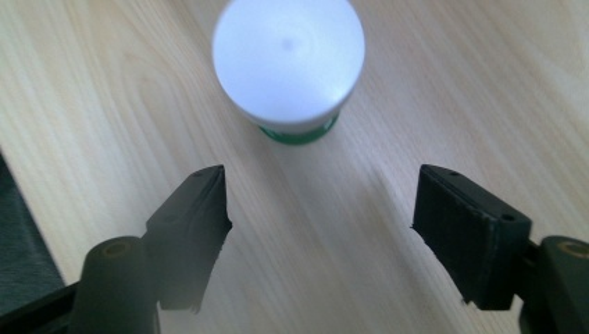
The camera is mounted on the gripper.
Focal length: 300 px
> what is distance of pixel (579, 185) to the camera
Approximately 5.0 in.
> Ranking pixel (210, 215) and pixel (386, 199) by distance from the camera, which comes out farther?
Pixel (386, 199).
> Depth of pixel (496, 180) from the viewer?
Approximately 5.1 in.
